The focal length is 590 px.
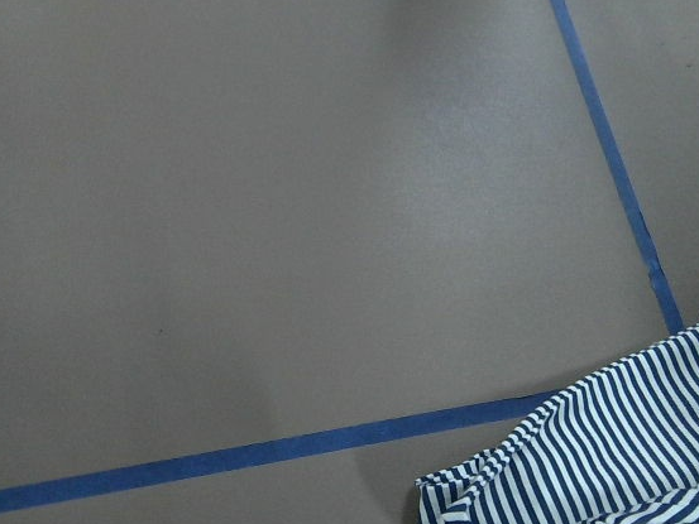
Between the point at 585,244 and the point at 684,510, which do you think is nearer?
the point at 684,510

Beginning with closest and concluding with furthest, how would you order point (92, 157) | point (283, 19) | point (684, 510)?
point (684, 510) < point (92, 157) < point (283, 19)

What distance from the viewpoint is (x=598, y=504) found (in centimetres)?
27.0

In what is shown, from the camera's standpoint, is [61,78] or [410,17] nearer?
[61,78]

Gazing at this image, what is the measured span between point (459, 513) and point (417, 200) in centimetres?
15.9

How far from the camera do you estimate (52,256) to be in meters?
0.29

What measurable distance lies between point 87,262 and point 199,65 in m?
0.13

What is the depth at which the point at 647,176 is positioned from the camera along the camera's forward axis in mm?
341

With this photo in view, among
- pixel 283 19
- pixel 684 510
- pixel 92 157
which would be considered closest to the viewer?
pixel 684 510

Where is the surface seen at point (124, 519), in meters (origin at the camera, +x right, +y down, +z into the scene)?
(-0.100, 0.115, 0.258)

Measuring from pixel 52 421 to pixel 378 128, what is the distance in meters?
0.22

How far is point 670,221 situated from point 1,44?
0.39 m

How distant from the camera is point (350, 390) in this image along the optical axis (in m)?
0.28

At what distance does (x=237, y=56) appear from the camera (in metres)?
0.34

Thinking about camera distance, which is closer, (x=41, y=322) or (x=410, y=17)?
(x=41, y=322)

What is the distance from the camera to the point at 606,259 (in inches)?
12.62

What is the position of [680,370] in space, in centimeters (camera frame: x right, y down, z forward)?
(17.1, 5.6, 30.0)

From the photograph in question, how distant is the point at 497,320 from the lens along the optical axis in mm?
303

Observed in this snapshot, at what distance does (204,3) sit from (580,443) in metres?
0.32

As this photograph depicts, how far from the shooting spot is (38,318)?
11.12 inches

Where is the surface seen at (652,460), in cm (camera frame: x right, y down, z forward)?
(14.7, 9.6, 28.0)

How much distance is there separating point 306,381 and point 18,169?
186 mm

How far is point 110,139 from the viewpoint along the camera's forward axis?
12.49 inches
